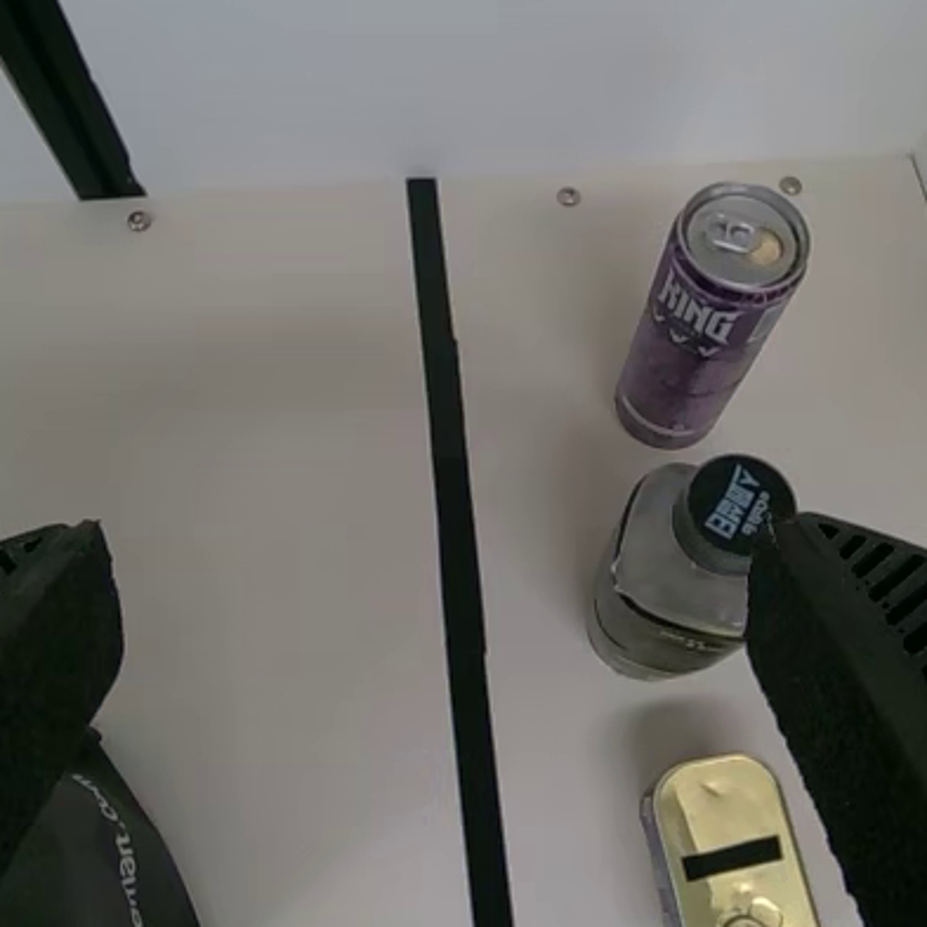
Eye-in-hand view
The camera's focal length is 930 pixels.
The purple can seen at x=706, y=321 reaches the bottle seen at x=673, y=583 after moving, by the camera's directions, 2.3 cm left, 10.4 cm down and 4.7 cm back.
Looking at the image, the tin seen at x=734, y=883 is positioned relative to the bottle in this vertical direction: down.
